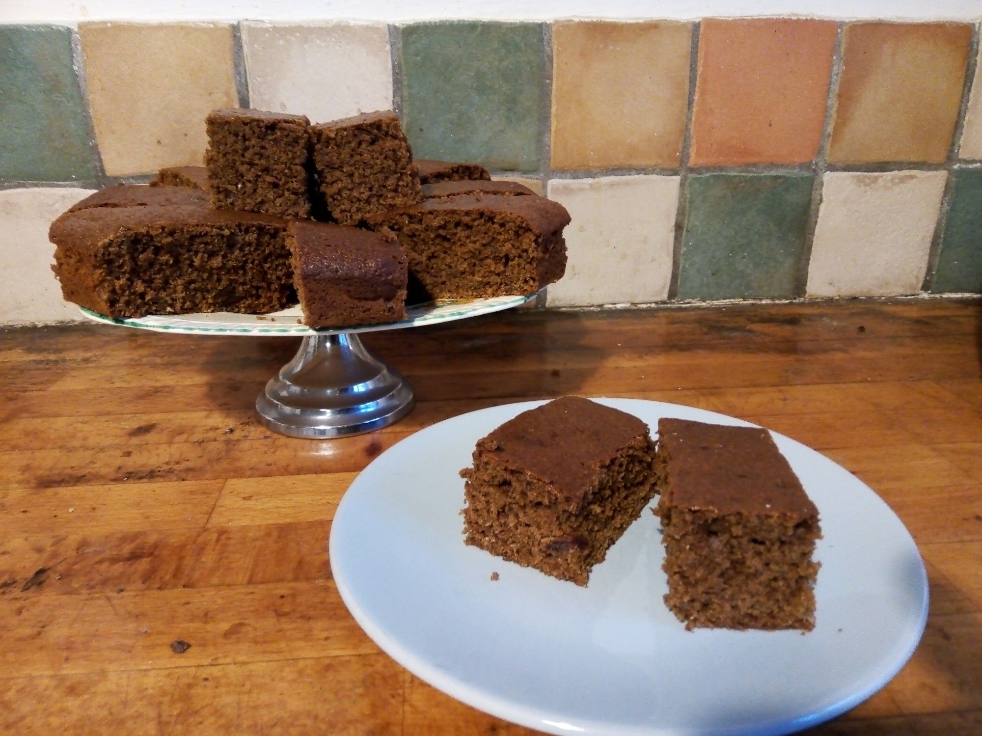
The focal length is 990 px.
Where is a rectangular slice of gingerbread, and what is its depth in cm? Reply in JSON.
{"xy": [172, 260], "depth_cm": 59.4}
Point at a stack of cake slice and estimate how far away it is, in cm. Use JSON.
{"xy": [308, 227], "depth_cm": 60.0}
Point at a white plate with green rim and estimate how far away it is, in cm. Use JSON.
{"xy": [295, 318], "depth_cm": 58.4}
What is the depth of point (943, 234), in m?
0.85
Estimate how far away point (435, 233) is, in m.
0.64
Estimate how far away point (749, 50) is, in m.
0.77
